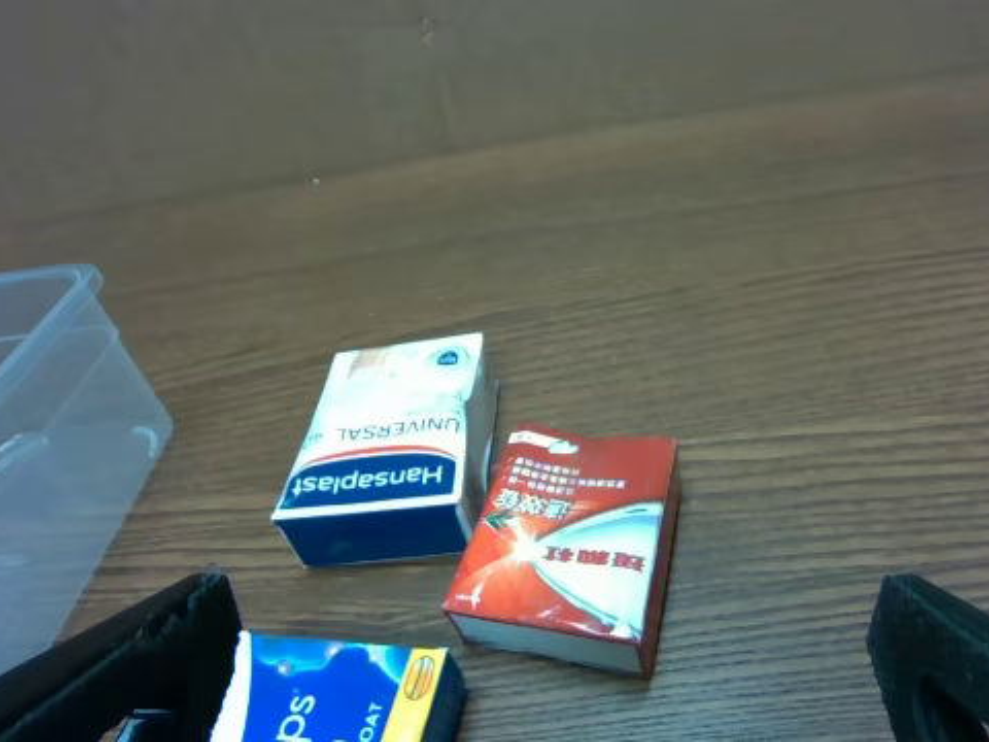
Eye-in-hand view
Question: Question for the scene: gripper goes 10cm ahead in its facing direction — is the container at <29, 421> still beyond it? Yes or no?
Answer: Yes.

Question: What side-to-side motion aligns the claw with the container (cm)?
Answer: Left 21.3cm.

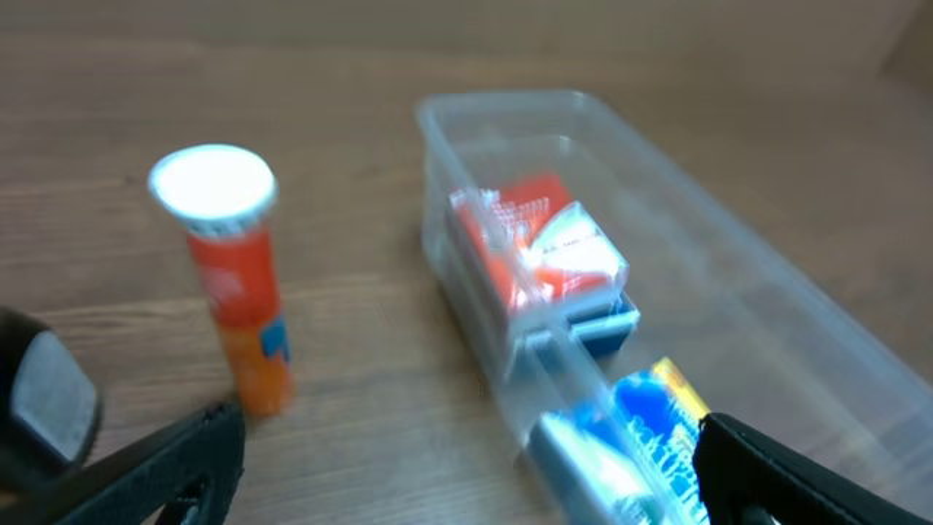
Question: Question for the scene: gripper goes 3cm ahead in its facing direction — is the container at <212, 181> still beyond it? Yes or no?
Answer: Yes.

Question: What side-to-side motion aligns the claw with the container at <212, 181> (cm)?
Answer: Left 7.9cm.

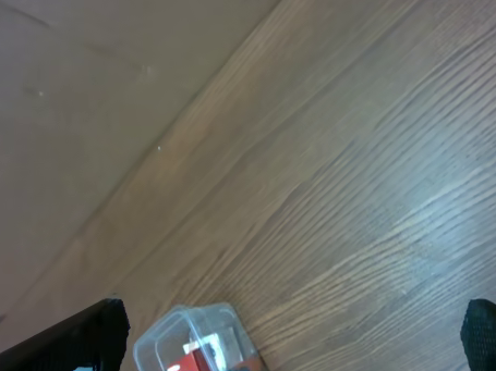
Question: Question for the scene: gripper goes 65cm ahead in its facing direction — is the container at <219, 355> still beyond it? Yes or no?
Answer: No.

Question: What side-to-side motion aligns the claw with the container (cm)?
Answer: Left 9.5cm.

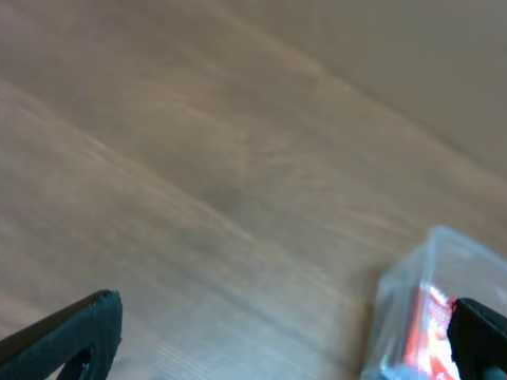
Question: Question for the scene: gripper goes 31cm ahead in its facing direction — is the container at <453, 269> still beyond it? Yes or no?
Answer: No.

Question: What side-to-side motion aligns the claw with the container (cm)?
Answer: Right 18.3cm.

